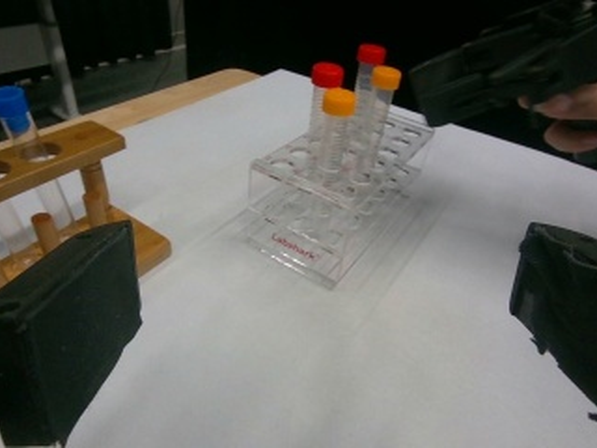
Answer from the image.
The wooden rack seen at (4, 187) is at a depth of 205 millimeters.
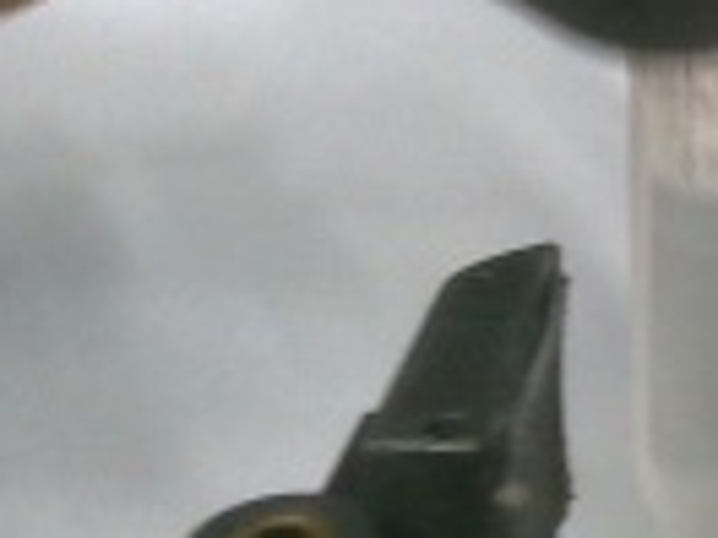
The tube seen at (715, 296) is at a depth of 117 millimeters.
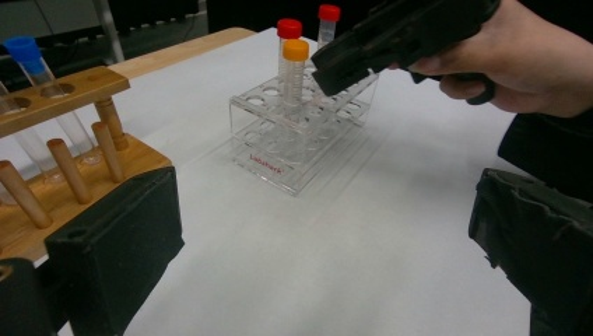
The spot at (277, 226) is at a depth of 258 millimeters.
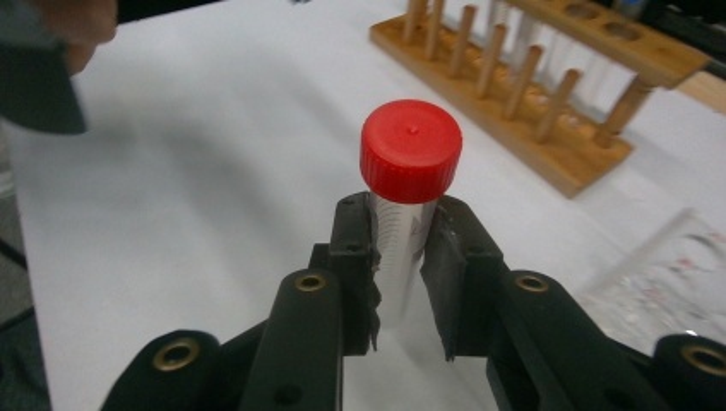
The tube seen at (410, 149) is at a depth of 60 millimeters.
